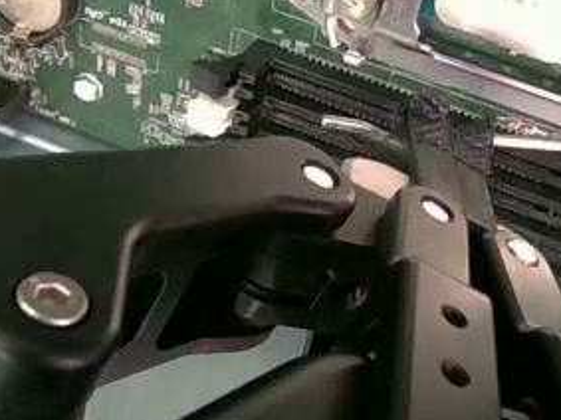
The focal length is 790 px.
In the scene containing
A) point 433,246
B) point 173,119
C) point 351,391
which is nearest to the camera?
point 351,391

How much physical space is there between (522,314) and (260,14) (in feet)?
0.326

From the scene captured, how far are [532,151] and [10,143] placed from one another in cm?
13.5

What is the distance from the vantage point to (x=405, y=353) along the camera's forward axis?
80 millimetres

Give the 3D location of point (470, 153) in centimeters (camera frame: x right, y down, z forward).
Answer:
(3.7, -1.1, 14.9)

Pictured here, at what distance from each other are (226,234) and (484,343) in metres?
0.034

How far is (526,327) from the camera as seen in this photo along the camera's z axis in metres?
0.102

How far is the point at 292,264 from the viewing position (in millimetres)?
109

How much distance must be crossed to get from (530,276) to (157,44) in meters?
0.113

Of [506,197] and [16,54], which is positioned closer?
[506,197]

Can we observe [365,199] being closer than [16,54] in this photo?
Yes

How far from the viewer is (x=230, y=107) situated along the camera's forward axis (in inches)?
6.91

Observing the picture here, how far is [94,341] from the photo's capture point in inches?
2.84

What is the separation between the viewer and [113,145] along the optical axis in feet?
0.721

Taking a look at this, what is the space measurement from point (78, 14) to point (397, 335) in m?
0.142

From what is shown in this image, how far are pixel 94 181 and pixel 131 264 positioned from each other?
0.012 m

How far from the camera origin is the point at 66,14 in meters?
0.192

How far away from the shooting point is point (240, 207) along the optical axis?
0.099 meters

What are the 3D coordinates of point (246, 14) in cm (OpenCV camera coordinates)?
(-0.7, -4.4, 17.8)

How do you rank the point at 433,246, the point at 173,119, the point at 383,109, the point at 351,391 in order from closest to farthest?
the point at 351,391
the point at 433,246
the point at 383,109
the point at 173,119

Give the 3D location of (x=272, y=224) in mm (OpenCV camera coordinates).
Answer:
(-1, 2, 104)

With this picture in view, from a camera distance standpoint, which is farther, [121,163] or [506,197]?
[506,197]

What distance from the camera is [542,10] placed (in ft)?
0.469
